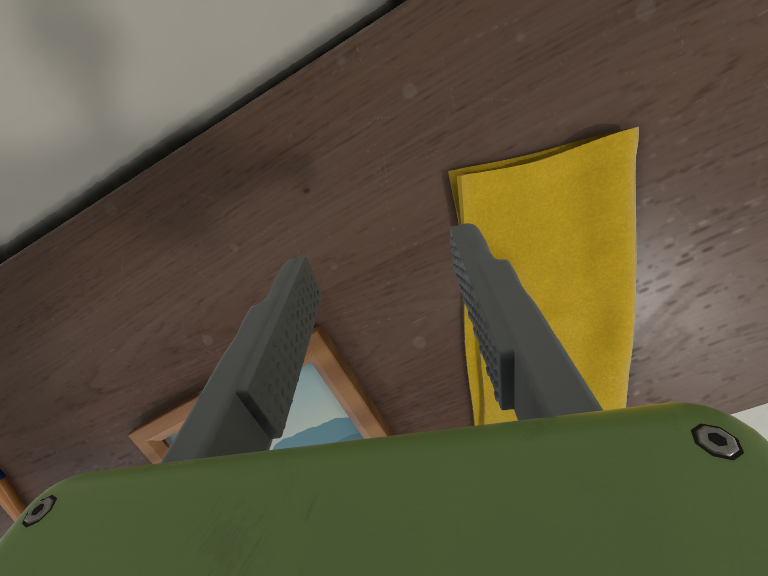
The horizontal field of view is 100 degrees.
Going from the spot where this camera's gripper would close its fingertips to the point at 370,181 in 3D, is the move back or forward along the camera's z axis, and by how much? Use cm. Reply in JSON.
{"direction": "forward", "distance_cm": 11.4}

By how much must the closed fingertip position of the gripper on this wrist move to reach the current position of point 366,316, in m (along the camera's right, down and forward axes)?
(-0.015, 0.041, 0.145)

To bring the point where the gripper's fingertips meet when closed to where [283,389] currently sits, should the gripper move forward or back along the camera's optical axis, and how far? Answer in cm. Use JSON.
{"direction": "back", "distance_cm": 4.9}

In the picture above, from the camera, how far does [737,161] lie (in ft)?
0.768

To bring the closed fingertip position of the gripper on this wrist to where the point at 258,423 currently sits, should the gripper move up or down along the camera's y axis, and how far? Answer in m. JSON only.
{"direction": "down", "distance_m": 0.052}

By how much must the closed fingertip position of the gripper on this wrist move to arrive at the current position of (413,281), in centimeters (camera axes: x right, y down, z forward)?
(2.6, 0.9, 13.3)

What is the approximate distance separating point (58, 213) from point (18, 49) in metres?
0.226

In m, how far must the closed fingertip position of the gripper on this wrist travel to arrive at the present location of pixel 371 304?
0.145

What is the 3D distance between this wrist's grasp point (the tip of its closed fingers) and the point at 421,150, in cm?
14.3

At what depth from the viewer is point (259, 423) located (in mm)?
87

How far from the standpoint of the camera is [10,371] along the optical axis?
1.120ft

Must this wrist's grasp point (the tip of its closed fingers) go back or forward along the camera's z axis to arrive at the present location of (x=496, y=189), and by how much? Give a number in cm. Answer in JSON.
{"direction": "forward", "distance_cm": 9.8}

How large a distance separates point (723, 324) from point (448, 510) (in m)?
0.356

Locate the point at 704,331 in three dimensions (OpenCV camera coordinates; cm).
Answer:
(26.8, 3.6, 26.8)

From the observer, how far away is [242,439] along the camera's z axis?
7.9 centimetres

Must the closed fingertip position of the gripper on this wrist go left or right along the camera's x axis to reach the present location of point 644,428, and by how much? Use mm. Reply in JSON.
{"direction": "right", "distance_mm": 34}

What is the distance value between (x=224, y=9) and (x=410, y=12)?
0.123 m

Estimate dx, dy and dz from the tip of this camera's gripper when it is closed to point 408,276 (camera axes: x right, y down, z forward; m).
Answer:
(0.022, 0.005, 0.132)

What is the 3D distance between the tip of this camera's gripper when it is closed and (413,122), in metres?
0.152

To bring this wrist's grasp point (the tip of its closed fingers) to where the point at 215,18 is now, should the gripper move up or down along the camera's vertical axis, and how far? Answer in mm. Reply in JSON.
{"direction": "up", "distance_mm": 143}
